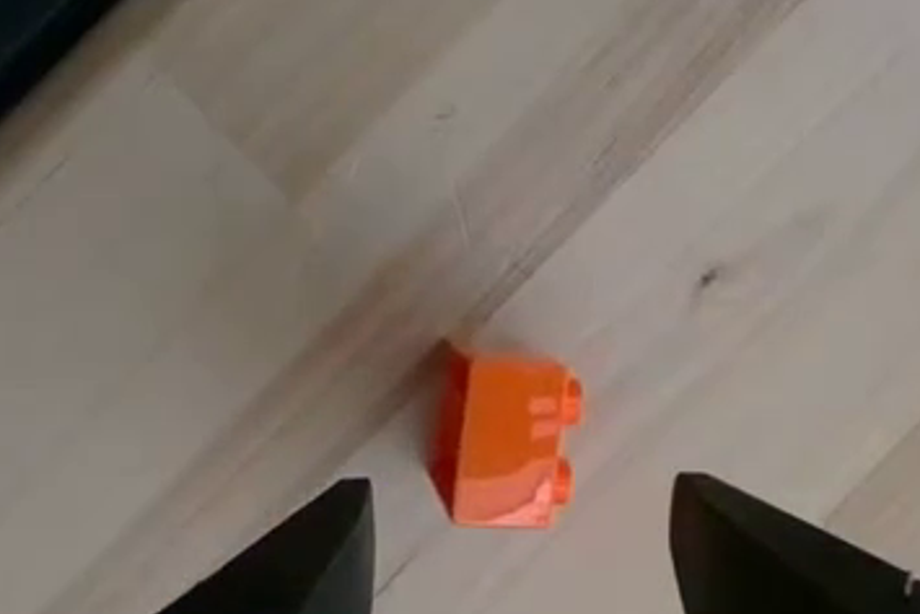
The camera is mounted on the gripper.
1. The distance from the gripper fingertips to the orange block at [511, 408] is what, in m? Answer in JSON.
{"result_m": 0.051}
